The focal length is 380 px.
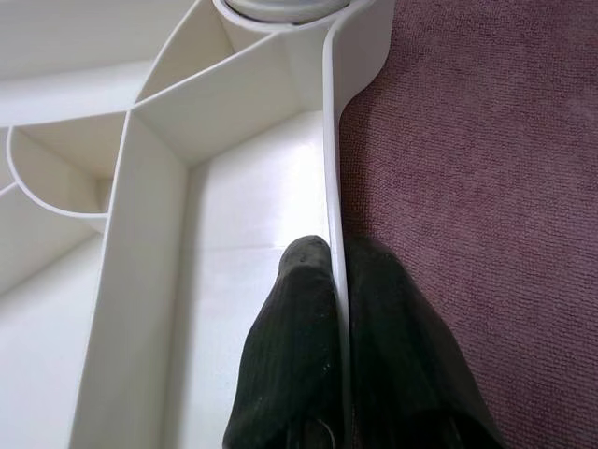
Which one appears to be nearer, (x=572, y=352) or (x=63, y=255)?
(x=572, y=352)

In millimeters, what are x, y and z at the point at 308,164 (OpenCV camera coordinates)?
(3, -23, 141)

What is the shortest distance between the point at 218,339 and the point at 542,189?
12.1 centimetres

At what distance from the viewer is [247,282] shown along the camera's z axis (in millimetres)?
133

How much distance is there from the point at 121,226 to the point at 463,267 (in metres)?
0.111

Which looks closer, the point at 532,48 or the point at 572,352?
the point at 572,352

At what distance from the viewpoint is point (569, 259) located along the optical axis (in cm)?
11.5

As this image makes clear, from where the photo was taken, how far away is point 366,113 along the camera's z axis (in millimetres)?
156

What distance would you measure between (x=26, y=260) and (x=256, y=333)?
0.496ft

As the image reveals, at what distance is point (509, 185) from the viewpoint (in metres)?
0.130

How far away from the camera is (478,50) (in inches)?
6.05

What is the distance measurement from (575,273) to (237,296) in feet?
0.348

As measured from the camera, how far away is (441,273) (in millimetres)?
124

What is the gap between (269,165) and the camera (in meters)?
0.148

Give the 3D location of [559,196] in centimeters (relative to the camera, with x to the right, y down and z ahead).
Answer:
(8.5, -0.9, 12.4)

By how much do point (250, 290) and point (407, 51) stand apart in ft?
0.389

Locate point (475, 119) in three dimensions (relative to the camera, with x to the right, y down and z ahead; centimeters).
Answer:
(6.6, -4.0, 14.3)

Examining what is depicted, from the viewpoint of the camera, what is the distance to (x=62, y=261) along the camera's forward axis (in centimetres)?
16.8

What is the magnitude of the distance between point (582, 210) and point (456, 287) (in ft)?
0.155

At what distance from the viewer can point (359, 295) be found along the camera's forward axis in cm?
6.8
